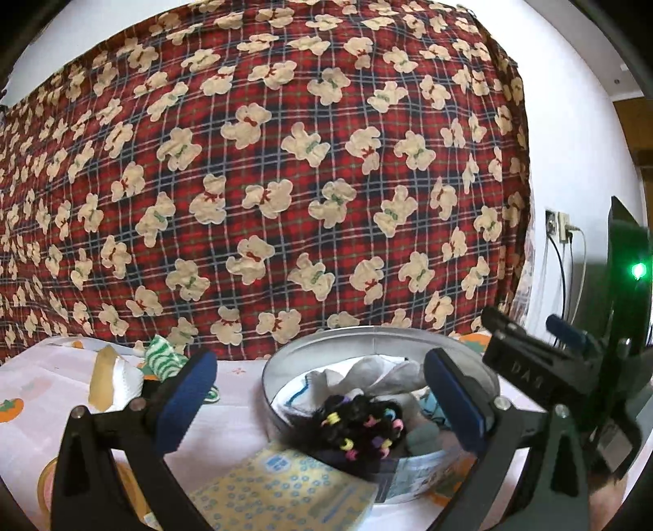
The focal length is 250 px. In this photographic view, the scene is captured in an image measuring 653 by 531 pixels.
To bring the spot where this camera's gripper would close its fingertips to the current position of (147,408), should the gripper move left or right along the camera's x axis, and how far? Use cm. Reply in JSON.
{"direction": "left", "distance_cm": 5.9}

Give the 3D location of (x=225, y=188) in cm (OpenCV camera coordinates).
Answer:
(-13.8, -13.4, 33.3)

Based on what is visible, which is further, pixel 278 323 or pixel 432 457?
pixel 278 323

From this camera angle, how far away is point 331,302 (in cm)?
40.2

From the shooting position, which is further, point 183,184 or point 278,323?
point 278,323

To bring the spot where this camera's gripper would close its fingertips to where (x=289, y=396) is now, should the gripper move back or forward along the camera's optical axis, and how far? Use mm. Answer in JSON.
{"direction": "forward", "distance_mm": 172}

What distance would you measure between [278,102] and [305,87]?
5.3cm

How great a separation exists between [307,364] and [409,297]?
0.212m

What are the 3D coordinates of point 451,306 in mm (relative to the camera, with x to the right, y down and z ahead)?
(264, 54, 448)

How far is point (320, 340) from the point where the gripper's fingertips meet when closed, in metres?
0.246

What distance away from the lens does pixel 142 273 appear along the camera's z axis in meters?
0.339

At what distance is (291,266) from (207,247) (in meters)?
0.133

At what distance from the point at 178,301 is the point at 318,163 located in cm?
31.2

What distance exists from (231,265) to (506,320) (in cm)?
35.1

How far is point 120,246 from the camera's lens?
316 mm

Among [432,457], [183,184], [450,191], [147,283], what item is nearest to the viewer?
[432,457]

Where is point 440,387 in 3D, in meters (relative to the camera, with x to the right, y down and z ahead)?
(0.051, 0.046, 0.090)

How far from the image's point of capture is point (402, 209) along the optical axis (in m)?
0.378

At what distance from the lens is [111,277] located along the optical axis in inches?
12.82

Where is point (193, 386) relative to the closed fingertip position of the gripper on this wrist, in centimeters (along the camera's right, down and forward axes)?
(-5.1, 0.9, -4.4)

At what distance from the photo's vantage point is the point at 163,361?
0.303m

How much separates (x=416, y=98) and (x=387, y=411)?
47.0 centimetres

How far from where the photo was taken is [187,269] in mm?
351

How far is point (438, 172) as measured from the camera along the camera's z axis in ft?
1.220

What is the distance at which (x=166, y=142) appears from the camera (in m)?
0.293

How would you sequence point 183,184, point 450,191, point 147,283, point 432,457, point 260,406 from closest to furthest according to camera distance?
point 432,457, point 260,406, point 183,184, point 147,283, point 450,191

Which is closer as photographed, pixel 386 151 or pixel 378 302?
pixel 386 151
